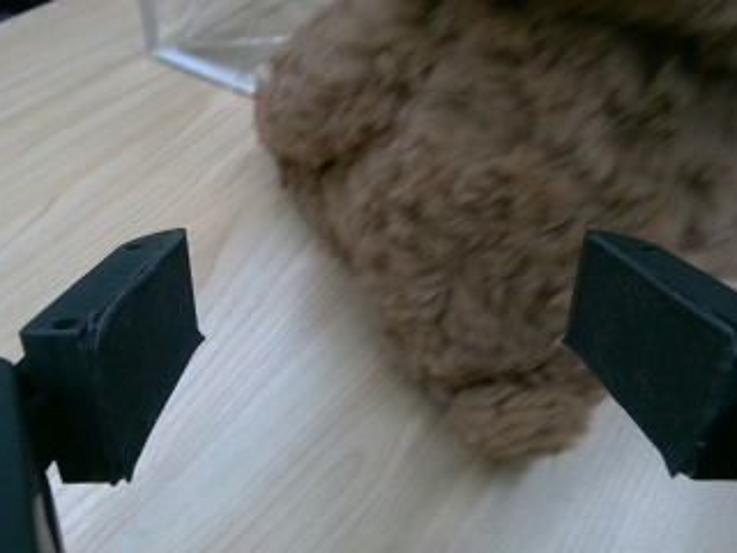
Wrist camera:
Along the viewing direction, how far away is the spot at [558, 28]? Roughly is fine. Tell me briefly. The depth is 0.14 m.
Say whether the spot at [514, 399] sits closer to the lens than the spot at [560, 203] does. no
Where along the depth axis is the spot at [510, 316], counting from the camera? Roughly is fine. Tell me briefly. Somewhere near 0.17 m.
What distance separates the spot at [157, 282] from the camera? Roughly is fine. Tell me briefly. Estimated at 0.09 m.
